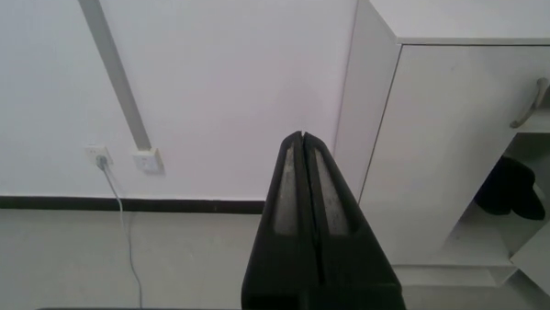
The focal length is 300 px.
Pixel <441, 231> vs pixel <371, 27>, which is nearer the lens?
pixel <371, 27>
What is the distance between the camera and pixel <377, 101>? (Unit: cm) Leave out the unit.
46.0
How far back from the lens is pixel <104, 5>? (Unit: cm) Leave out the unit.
61.0
